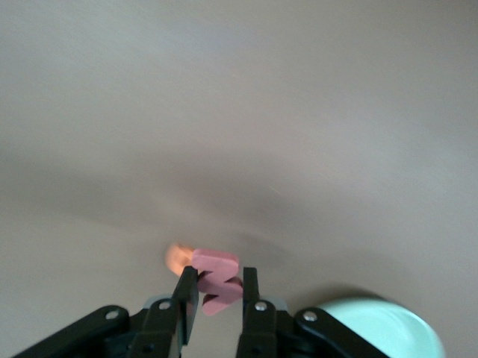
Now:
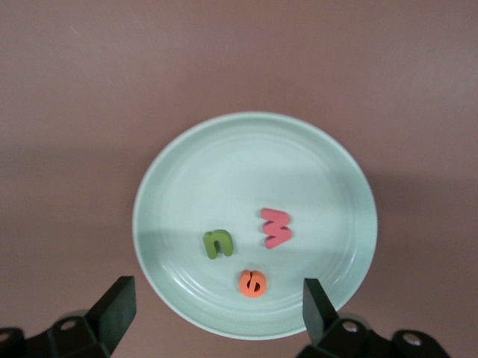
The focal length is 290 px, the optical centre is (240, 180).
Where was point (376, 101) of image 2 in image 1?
[453, 298]
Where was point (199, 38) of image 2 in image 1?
[364, 225]
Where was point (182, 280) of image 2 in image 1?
out of view
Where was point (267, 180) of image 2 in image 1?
[365, 336]
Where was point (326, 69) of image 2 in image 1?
[434, 271]
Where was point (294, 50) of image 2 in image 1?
[421, 253]
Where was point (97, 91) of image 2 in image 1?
[267, 239]
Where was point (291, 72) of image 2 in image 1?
[412, 266]
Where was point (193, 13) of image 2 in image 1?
[369, 207]
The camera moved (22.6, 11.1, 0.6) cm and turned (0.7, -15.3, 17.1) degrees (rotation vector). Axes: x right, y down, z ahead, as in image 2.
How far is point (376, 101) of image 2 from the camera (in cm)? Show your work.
Match in image 1: (453, 298)
Lens distortion: small
Without the rotation = (453, 298) rotated by (-0.7, 15.3, -17.1) degrees = (646, 237)
Disparity in x = 646 - 376 = 270 px
Pixels from centre = 646 - 240 = 406 px
Depth = (focal length × move right - pixels from centre × move ahead) / disparity = (290 × 22.6 - 406 × 0.6) / 270 = (6554 - 243.6) / 270 = 6310.4 / 270 = 23.4 cm
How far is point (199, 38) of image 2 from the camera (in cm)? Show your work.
Match in image 1: (364, 225)
Lens distortion: small
Without the rotation = (364, 225) rotated by (-0.7, 15.3, -17.1) degrees = (480, 179)
Disparity in x = 480 - 199 = 281 px
Pixels from centre = 480 - 240 = 240 px
Depth = (focal length × move right - pixels from centre × move ahead) / disparity = (290 × 22.6 - 240 × 0.6) / 281 = (6554 - 144) / 281 = 6410 / 281 = 22.8 cm
